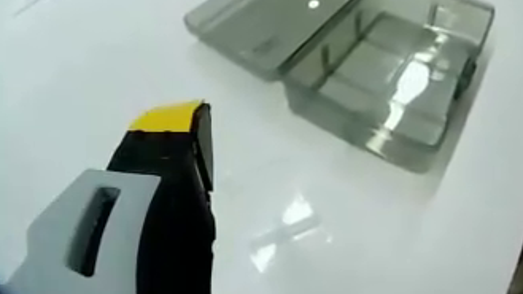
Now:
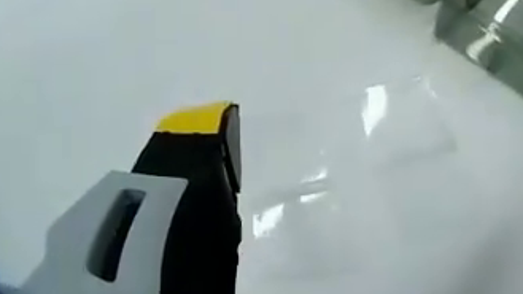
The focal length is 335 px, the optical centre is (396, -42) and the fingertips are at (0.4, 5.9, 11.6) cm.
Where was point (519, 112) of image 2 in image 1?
[388, 183]
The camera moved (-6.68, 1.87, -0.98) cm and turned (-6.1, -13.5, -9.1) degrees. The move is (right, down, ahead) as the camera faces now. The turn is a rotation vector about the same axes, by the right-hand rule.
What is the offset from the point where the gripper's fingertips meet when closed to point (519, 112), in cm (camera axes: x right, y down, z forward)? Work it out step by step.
In image 1: (388, 183)
Lens distortion: too large to triangulate
Depth ≈ 20.4 cm
Right of the camera ≈ 8.5 cm
Down from the camera ≈ 10.6 cm
Offset = (right, down, depth) - fingertips = (8.5, 10.6, 20.4) - (0.4, 5.9, 11.6) = (8.1, 4.7, 8.8) cm
Between the fingers? no
